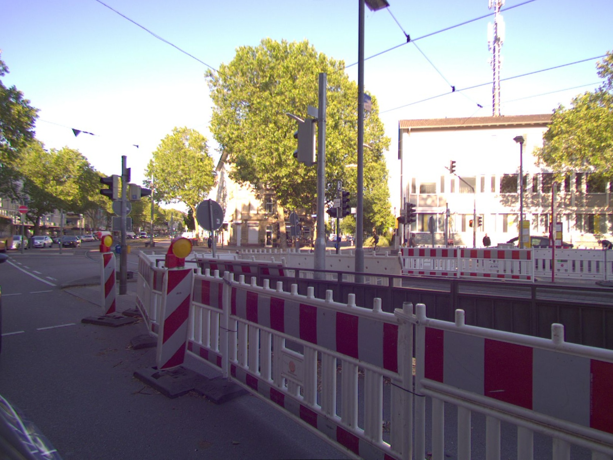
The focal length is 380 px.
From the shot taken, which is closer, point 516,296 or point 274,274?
point 274,274

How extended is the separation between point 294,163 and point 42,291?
25754 mm

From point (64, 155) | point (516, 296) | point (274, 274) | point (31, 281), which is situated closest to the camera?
point (274, 274)

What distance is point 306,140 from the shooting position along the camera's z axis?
17.1 ft

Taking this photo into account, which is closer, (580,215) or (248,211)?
(580,215)

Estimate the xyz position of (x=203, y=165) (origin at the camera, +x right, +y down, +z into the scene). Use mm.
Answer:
(-15517, -9473, 58429)

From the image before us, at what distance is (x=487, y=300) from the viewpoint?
352 inches

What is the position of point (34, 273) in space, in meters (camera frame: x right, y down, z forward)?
(-10.67, 1.65, 15.41)

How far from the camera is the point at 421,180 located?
124 ft

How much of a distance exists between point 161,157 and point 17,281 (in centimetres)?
5086

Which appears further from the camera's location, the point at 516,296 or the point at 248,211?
the point at 248,211

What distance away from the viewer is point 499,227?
36.5m

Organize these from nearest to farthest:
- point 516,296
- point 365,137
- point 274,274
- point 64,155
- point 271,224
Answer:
point 365,137 < point 274,274 < point 516,296 < point 271,224 < point 64,155

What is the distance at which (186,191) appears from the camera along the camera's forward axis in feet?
209

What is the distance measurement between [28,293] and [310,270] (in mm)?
8380

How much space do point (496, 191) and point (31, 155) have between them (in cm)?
7223

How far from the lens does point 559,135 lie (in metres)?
26.3

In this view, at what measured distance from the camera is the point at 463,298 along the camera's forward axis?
30.2 feet

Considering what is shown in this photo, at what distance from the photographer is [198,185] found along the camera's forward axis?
57.6 meters

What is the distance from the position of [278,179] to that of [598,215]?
98.8 ft

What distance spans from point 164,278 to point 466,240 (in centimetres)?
3630

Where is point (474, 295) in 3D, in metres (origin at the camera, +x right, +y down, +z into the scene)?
(4.43, 1.67, 9.93)

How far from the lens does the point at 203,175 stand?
5882 cm
